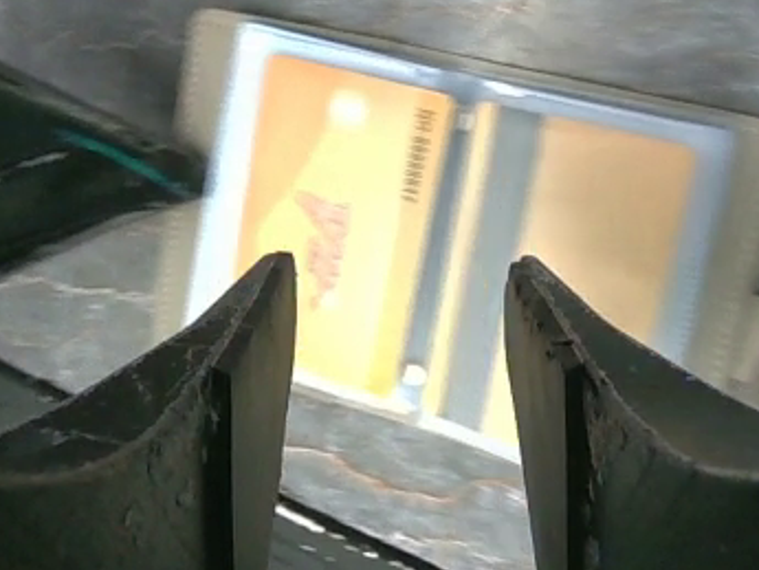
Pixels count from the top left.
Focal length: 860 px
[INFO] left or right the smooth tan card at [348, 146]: left
